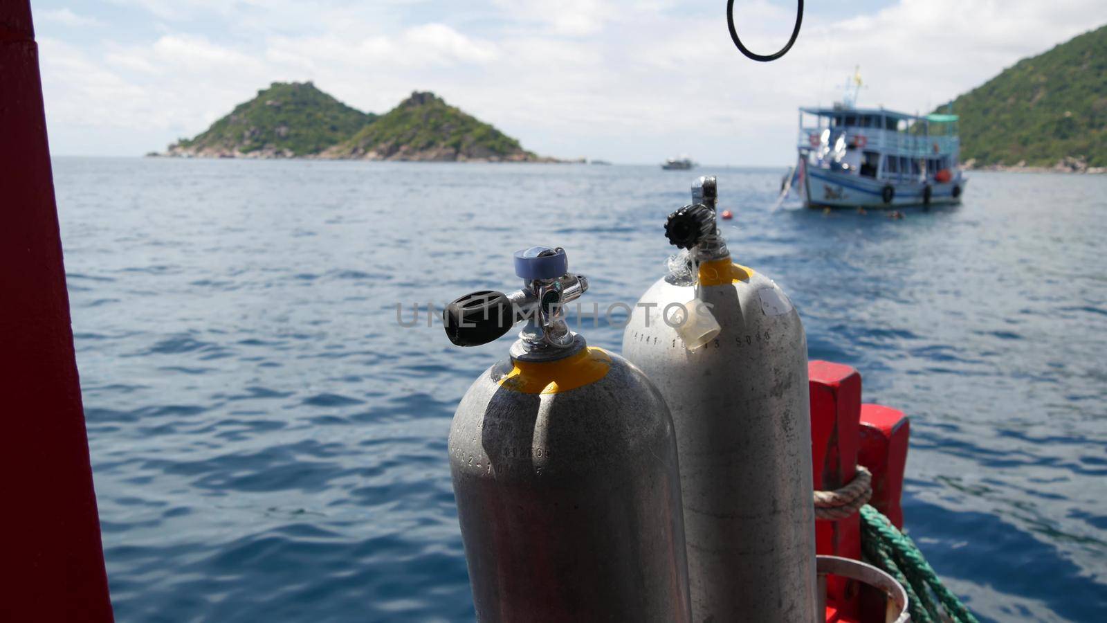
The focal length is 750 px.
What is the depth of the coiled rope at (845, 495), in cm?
248.4
